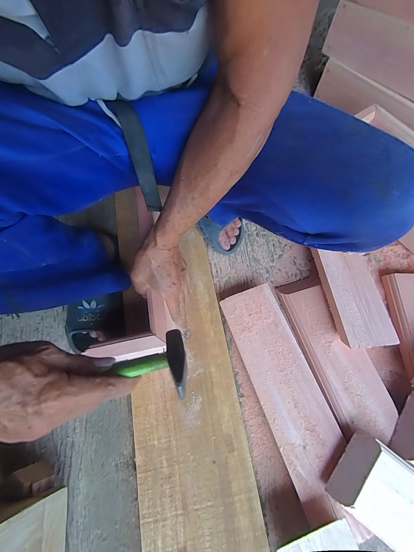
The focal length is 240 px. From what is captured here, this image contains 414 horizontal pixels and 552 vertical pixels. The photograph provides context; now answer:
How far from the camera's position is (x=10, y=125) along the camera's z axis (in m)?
0.188

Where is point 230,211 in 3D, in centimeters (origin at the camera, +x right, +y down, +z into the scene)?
(4.5, -12.5, 46.8)

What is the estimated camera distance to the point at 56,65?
0.586ft

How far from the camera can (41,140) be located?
20.8 centimetres

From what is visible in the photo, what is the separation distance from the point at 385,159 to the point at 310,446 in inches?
17.18

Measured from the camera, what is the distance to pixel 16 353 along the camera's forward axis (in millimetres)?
204

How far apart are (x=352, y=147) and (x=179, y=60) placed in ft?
0.588

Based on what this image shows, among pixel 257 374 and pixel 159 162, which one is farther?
pixel 257 374

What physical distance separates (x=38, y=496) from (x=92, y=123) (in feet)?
1.658

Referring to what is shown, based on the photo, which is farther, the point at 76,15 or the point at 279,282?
the point at 279,282

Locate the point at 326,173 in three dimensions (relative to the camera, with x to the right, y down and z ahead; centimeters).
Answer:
(12.0, -10.2, 24.1)

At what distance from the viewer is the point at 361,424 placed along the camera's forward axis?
0.416 m

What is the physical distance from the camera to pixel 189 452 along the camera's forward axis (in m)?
0.404

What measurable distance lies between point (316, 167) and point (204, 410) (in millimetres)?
408

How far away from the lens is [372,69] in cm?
59.2

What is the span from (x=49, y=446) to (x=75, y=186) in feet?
1.508

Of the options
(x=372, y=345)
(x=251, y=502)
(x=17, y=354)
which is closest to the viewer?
(x=17, y=354)

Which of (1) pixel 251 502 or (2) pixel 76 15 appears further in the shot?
(1) pixel 251 502

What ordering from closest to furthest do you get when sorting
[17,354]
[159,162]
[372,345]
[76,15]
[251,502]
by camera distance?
[76,15]
[17,354]
[159,162]
[251,502]
[372,345]

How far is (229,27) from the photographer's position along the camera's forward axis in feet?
0.548

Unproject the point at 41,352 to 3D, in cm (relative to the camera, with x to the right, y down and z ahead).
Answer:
(-14.6, 6.8, 21.3)

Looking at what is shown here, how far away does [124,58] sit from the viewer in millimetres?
199

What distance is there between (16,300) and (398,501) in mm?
582
